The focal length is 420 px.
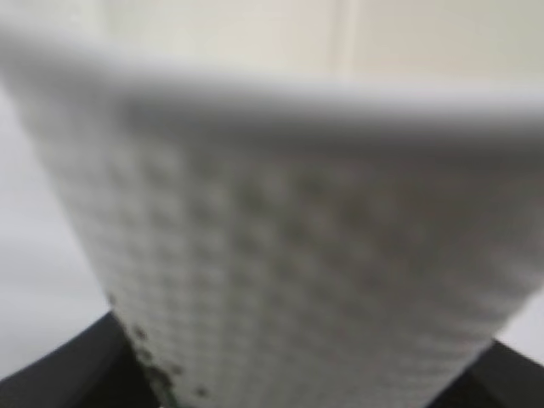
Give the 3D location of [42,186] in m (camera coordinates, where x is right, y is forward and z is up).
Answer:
(-0.155, 0.285, 0.002)

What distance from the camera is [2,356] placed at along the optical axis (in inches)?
7.70

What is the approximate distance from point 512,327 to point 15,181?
12.65 inches

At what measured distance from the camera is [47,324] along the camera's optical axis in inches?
8.25

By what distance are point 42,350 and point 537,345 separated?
0.250m

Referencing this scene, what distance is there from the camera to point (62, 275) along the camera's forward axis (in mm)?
232

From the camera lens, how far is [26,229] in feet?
0.838

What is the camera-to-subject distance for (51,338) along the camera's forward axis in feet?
0.669

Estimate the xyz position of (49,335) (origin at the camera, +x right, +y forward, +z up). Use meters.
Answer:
(-0.108, 0.205, -0.071)

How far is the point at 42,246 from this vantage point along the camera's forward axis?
0.810ft

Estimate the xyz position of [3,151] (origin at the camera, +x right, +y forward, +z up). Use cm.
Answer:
(-19.7, 31.0, 2.8)

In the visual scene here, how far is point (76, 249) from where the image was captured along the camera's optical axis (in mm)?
247

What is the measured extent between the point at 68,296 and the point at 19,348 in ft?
0.105

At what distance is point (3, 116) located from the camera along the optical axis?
34.6cm

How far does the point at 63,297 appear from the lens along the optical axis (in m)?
0.222
